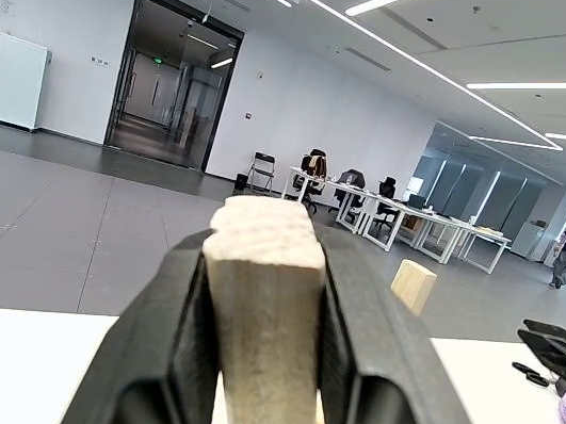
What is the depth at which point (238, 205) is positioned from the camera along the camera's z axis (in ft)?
0.293

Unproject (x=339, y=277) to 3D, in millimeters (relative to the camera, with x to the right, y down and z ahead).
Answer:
(11, 13, 62)

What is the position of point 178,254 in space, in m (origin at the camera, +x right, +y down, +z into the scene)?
(-0.023, 0.009, 0.071)

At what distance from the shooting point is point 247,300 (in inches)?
2.61

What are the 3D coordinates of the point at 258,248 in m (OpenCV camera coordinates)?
(-0.005, 0.008, 0.068)

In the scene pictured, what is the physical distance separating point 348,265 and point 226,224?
0.103 ft

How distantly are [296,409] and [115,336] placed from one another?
4.5 centimetres

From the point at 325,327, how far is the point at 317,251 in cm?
1.6

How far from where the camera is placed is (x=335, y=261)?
0.219 feet

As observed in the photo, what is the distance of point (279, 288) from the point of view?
6.5 cm

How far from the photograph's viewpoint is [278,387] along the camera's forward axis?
7.3 centimetres

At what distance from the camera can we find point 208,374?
0.224 ft

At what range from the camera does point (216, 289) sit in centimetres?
6.6

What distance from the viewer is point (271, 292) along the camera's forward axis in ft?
0.214

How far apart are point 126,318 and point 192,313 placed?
12mm

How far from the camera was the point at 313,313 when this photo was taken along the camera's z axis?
0.066 m

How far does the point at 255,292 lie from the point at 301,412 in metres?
0.034
